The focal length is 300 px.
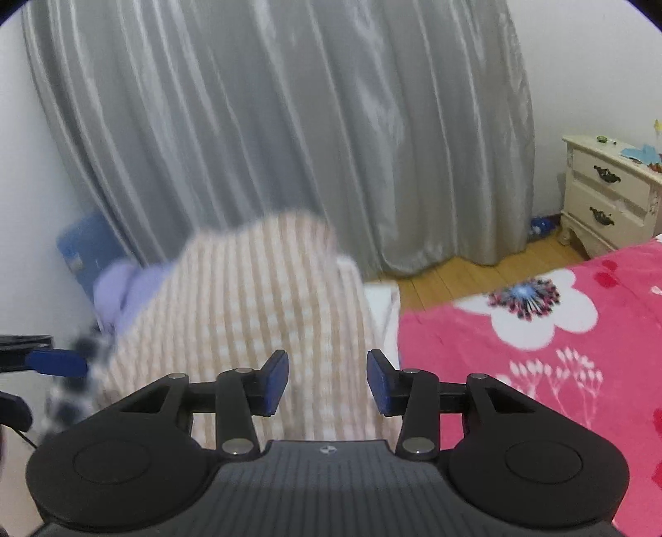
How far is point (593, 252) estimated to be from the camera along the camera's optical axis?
899mm

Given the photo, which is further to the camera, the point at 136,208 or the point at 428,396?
the point at 136,208

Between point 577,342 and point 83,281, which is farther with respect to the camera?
point 83,281

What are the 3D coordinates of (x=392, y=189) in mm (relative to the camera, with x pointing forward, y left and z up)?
(1071, -232, 337)

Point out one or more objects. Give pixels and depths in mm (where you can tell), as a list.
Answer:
- pink floral blanket (538, 350): 311 mm
- blue box (87, 248): 1046 mm
- cream nightstand (608, 198)

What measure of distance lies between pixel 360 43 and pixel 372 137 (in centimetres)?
34.3

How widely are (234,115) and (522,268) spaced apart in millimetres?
1269

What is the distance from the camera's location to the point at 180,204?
1.10m

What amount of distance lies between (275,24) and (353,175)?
626 millimetres

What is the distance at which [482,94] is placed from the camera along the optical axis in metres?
0.85

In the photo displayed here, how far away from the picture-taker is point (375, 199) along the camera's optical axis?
1104mm

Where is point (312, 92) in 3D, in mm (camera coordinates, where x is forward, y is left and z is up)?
(889, 51, 633)

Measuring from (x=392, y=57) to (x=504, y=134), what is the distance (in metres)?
0.51

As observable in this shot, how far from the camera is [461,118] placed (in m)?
0.91

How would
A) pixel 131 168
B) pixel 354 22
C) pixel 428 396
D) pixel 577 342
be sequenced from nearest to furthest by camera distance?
pixel 428 396
pixel 577 342
pixel 354 22
pixel 131 168

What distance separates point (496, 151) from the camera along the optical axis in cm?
96.3

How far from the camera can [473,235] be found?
1161 mm

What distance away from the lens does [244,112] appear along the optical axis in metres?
0.94
